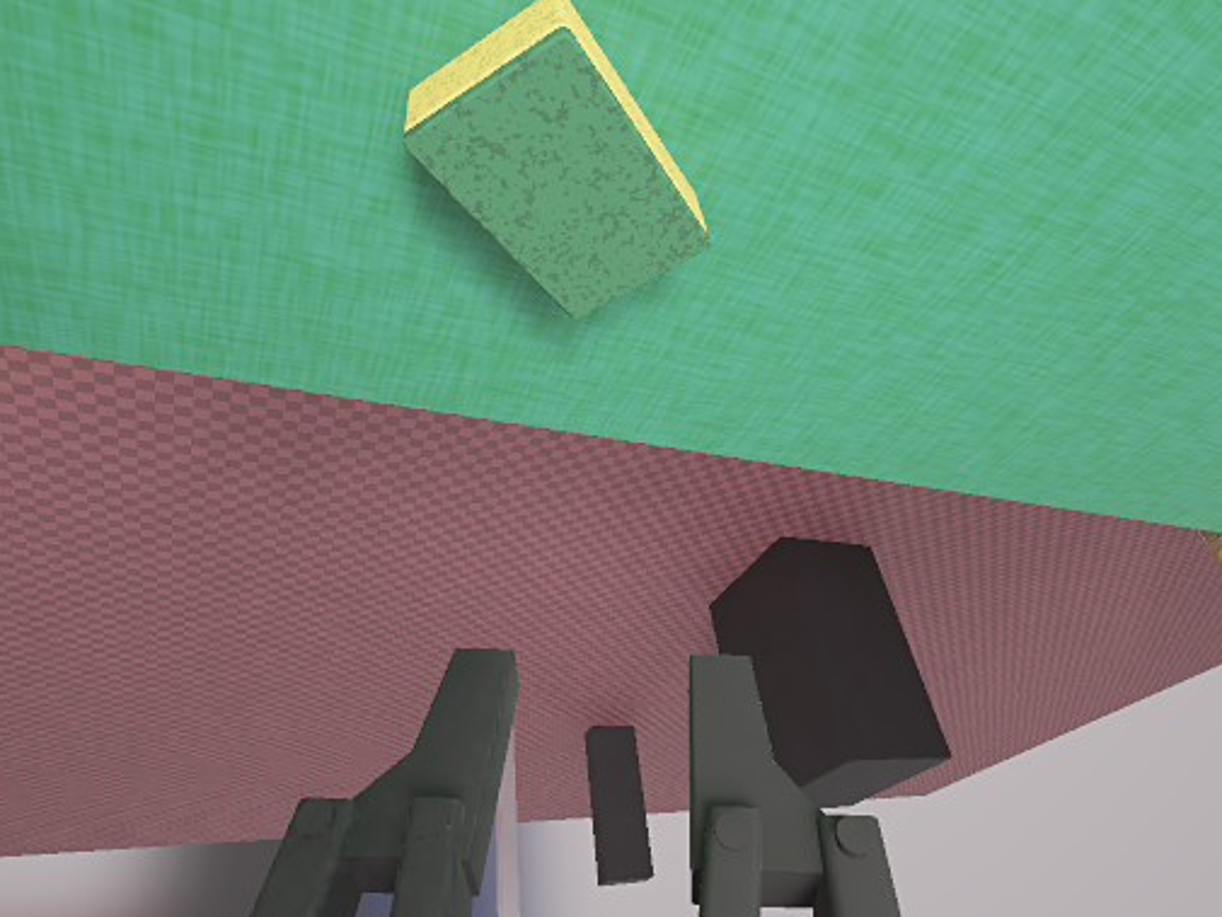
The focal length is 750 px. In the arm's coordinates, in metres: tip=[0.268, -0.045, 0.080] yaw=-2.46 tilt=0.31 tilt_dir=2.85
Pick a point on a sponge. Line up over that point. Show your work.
Sponge: at (555, 158)
Where the gripper would land: (542, 134)
Offset right in the image ≈ 0.003 m
Offset up in the image ≈ -0.009 m
Image right, in the arm's axes = (cos(yaw), sin(yaw)) = (cos(-2.46), sin(-2.46)) = (-0.777, -0.630)
Image up, in the arm's axes = (-sin(yaw), cos(yaw)) = (0.630, -0.777)
Move = offset right * image right + offset up * image up = 0.003 * (-0.777, -0.630) + (-0.009) * (0.630, -0.777) = (-0.008, 0.005) m
Target = tip + move = (0.268, -0.045) + (-0.008, 0.005) = (0.260, -0.040) m
Length of the move = sqrt((-0.008)^2 + 0.005^2) = 0.009 m
Lined up to begin with (within 0.02 m)? 0.009 < 0.02, so yes
